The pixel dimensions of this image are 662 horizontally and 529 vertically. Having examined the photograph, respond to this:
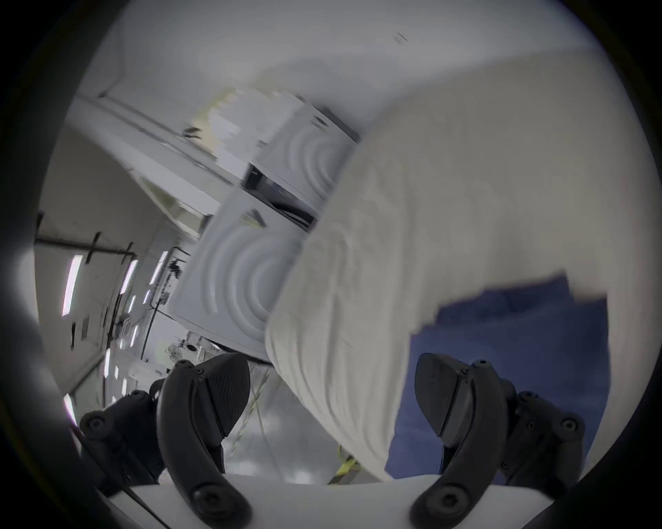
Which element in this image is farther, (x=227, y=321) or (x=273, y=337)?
(x=227, y=321)

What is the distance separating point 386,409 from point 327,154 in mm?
1032

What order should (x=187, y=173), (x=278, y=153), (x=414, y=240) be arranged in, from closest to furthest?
1. (x=414, y=240)
2. (x=278, y=153)
3. (x=187, y=173)

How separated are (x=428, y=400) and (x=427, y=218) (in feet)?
0.941

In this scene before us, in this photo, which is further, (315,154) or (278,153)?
(315,154)

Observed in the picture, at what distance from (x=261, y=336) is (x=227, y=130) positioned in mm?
948

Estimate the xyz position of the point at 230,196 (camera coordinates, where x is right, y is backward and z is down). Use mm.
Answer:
(-389, -661, -266)

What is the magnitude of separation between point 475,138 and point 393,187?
220 mm

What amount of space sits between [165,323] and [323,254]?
4.505 meters

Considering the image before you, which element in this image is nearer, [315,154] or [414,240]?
[414,240]

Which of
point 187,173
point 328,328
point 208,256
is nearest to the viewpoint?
point 328,328

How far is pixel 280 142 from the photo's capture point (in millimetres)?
761

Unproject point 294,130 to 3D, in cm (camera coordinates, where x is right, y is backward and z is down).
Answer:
(-18.1, -80.3, -66.6)

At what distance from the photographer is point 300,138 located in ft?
2.687

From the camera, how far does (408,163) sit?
0.406m

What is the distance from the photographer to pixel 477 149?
249 millimetres

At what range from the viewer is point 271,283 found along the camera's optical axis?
718mm

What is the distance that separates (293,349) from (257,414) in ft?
5.790

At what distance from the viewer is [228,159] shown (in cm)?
71.9

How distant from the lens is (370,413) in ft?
0.705

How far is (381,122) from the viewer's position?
2.344ft

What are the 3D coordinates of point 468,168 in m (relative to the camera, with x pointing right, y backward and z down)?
(0.236, -0.257, -0.168)

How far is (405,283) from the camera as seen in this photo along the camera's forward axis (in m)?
0.280
